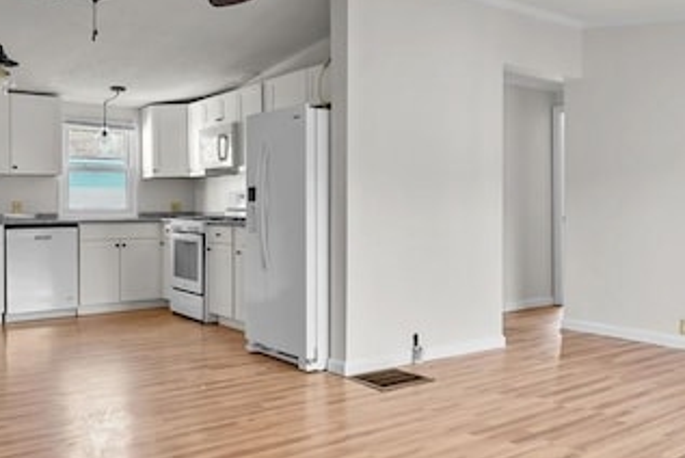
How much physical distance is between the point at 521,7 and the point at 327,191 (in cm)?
217

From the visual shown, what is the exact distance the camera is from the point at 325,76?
213 inches

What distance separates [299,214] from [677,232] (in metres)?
3.03

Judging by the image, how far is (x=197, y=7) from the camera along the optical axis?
5.43 m

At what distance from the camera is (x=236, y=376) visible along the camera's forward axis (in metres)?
4.74

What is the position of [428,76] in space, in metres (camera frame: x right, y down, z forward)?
(0.60, -1.05, 4.96)

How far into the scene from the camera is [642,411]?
383 cm

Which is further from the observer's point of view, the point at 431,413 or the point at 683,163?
the point at 683,163

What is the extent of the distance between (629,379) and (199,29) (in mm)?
4140

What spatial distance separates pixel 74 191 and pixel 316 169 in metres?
4.55

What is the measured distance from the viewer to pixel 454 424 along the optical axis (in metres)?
3.63

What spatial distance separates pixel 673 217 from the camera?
5589mm

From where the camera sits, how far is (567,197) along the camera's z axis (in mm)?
6326

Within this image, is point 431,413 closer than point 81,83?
Yes

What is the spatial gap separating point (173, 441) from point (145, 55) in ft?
13.0

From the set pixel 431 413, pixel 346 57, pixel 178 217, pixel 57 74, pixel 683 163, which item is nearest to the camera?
pixel 431 413

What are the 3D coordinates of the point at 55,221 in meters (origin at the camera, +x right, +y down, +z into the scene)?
(-2.87, -0.08, 7.40)

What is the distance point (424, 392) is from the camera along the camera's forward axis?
4.24m

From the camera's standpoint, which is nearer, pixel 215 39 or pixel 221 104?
pixel 215 39

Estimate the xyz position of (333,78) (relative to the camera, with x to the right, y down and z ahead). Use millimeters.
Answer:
(-48, -977, 4695)

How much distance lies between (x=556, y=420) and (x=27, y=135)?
6.12 metres

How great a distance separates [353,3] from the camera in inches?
179

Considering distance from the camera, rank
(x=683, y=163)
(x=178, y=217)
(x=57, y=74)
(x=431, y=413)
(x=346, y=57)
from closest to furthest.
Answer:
(x=431, y=413), (x=346, y=57), (x=683, y=163), (x=57, y=74), (x=178, y=217)
